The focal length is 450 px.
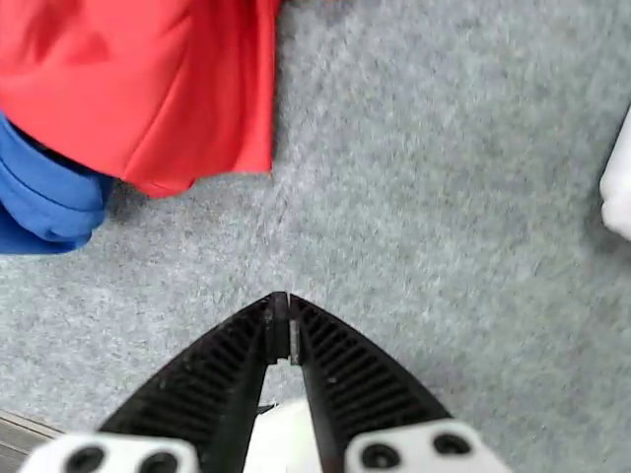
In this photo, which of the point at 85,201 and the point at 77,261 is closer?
the point at 85,201

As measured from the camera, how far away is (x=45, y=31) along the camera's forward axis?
0.142 m

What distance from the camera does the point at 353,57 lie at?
0.215 metres

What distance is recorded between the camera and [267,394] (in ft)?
0.877

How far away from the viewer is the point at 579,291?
0.246 meters

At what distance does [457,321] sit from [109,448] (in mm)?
217

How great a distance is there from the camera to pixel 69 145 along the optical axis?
153 millimetres

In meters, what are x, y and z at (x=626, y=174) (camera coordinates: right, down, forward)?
(0.157, -0.028, 0.217)

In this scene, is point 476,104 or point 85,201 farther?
point 476,104

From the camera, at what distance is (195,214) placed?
242 mm

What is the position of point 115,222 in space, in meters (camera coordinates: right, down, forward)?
(-0.103, -0.005, 0.246)

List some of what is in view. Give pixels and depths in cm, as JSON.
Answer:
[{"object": "blue garment", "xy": [44, 206], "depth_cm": 17.5}, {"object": "red shirt", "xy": [148, 80], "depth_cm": 15.2}]

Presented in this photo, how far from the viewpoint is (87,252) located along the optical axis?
9.93 inches

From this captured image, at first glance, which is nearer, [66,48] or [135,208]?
[66,48]

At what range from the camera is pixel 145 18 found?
0.149m

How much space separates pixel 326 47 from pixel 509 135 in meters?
0.100

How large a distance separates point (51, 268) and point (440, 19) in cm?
24.3

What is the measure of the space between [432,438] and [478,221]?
18.0 cm
